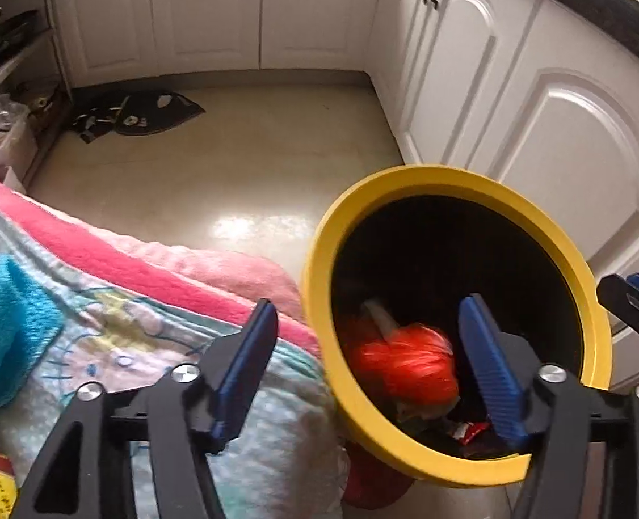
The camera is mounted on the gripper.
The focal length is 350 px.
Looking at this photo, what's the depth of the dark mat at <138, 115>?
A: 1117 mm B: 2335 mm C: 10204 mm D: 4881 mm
A
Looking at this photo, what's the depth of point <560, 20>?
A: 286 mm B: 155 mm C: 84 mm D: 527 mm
A
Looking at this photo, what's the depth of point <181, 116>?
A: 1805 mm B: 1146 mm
B
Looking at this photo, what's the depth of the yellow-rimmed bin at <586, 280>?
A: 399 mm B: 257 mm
B
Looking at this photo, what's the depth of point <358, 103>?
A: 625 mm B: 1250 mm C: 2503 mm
B
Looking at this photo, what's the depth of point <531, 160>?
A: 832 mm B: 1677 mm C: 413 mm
C
